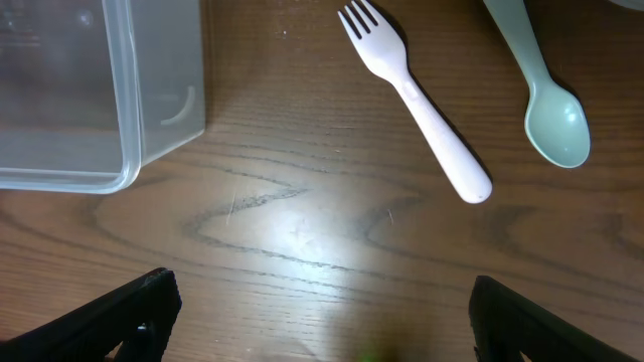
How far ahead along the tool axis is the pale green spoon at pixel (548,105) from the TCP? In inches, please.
5.1 inches

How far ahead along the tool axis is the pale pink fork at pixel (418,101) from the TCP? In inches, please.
5.7 inches

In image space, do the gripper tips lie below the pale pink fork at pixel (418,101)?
Yes

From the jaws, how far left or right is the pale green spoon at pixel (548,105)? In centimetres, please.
14.1 centimetres to the right

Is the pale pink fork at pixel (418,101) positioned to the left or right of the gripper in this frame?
Right

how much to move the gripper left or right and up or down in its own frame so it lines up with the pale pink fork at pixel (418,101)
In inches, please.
2.5 inches to the right, 1.2 inches up

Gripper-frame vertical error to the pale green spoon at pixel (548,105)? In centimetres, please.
3.0 centimetres up

